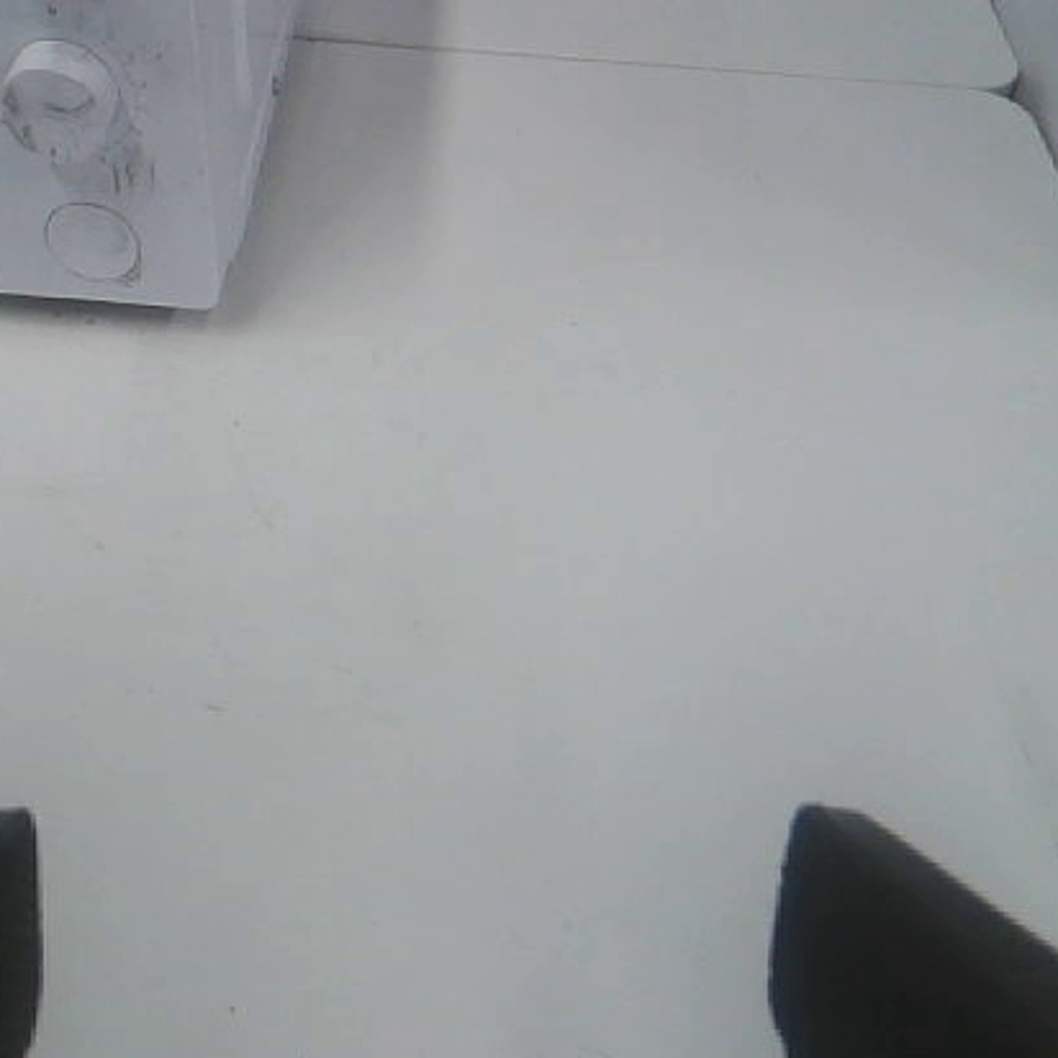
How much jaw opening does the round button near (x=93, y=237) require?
0.036 m.
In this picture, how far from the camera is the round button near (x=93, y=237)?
0.492 m.
